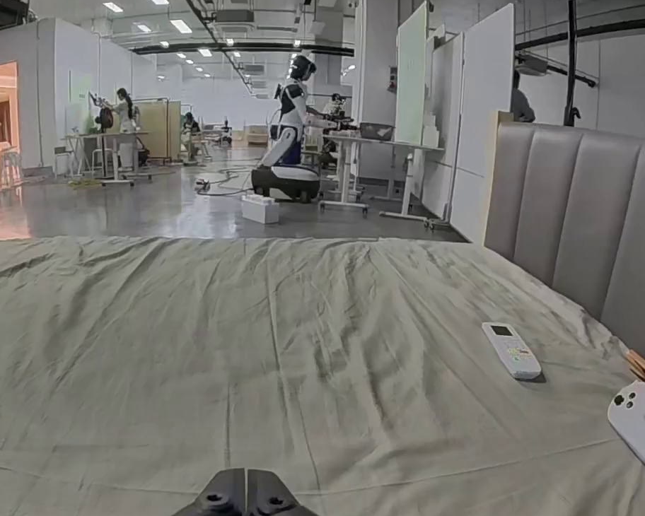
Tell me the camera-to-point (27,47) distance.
The depth of point (27,47) is 5.01 metres.

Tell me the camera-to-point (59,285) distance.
The depth of point (59,285) is 0.61 metres.

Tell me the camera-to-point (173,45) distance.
The depth of point (173,45) is 6.29 metres.

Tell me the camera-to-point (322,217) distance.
The depth of point (322,217) is 3.60 metres.

